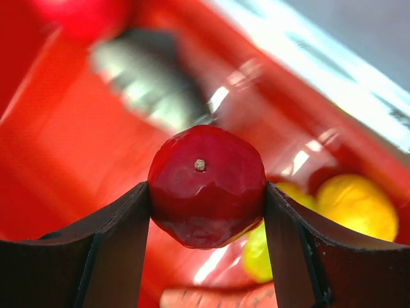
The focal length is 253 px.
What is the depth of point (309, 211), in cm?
9.8
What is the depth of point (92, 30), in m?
0.221
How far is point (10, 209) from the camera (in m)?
0.264
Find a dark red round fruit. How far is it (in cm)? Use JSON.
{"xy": [206, 183], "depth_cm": 12.2}
